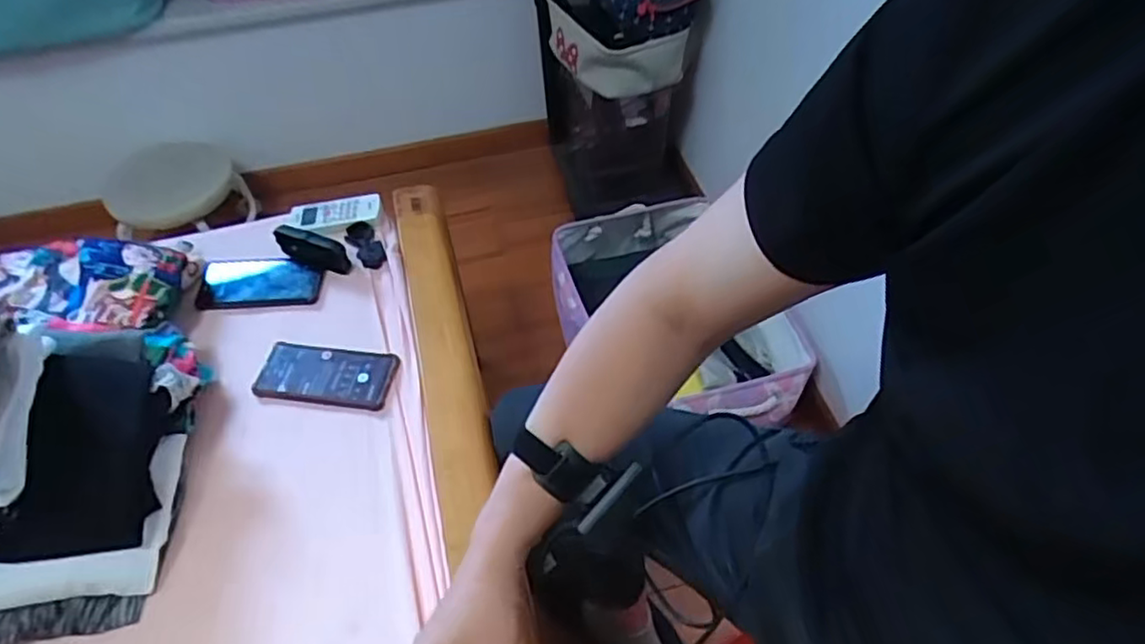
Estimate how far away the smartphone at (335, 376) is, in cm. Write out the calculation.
Edge pixels: (262, 367), (391, 383)
Actual span across the view: about 16.0 cm
Span in pixels = sqrt((391 - 262)^2 + (383 - 367)^2) = 130 px
Focal length: about 670 px
Distance from the camera = focal length * actual span / span in pixels = 670 * 16.0 / 130 = 82.5 cm
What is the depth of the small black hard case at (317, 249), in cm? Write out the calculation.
Edge pixels: (273, 235), (352, 265)
Actual span across the view: about 11.6 cm
Span in pixels = sqrt((352 - 273)^2 + (265 - 235)^2) = 85 px
Distance from the camera = focal length * actual span / span in pixels = 670 * 11.6 / 85 = 91.4 cm
